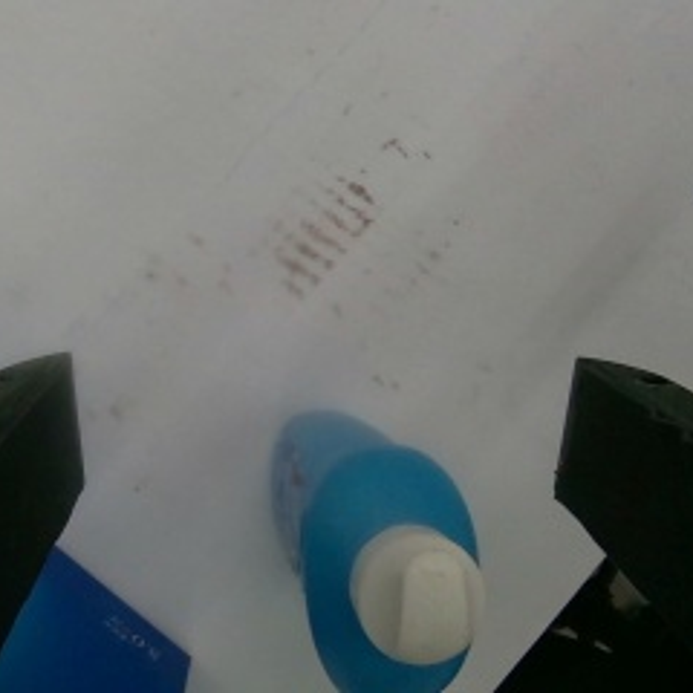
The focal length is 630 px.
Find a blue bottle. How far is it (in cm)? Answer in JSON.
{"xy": [373, 524], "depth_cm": 17.1}
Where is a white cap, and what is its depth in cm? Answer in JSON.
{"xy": [417, 578], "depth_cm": 14.7}
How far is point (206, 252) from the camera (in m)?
0.344
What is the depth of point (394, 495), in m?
0.177
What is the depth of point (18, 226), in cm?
34.2
